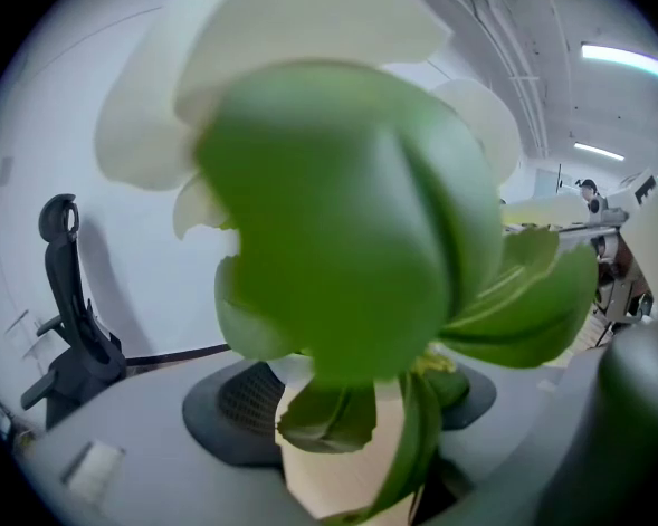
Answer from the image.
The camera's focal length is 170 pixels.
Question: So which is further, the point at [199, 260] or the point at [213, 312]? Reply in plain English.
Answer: Between the point at [213, 312] and the point at [199, 260], the one that lies farther from the camera is the point at [213, 312].

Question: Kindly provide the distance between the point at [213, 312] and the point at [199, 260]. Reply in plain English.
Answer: Between the point at [213, 312] and the point at [199, 260], the distance is 31.5 cm.

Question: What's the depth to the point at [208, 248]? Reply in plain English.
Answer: From the viewpoint of this photo, the point at [208, 248] is 72.3 cm away.

